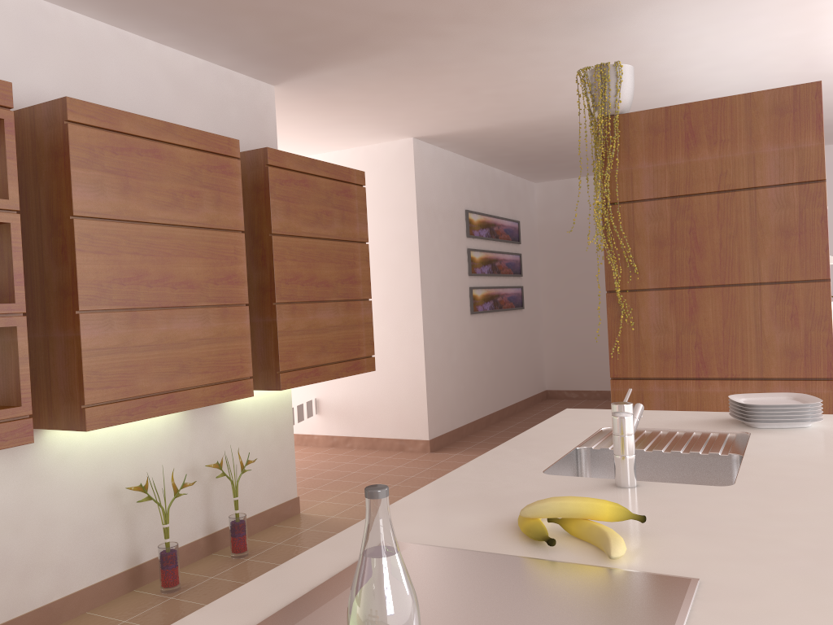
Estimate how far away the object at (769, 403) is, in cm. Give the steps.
Edges: (729, 401), (822, 402)
Real size ≈ 26.8 cm
Size in the image = √((822 − 729)² + (402 − 401)²) = 93 px
Focal length ≈ 720 px
Depth = focal length × real size ÷ size in the image = 720 × 26.8 ÷ 93 = 207.5 cm
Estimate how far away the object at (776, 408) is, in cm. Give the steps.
Edges: (729, 408), (822, 408)
Real size ≈ 26.7 cm
Size in the image = 822 − 729 = 93 px
Depth = focal length × real size ÷ size in the image = 720 × 26.7 ÷ 93 = 206.7 cm
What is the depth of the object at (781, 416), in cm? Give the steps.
Edges: (730, 414), (822, 417)
Real size ≈ 26.4 cm
Size in the image = √((822 − 730)² + (417 − 414)²) = 92 px
Depth = focal length × real size ÷ size in the image = 720 × 26.4 ÷ 92 = 206.6 cm
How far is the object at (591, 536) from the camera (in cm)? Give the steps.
Edges: (549, 518), (617, 558)
Real size ≈ 12.6 cm
Size in the image = √((617 − 549)² + (558 − 518)²) = 79 px
Depth = focal length × real size ÷ size in the image = 720 × 12.6 ÷ 79 = 114.8 cm
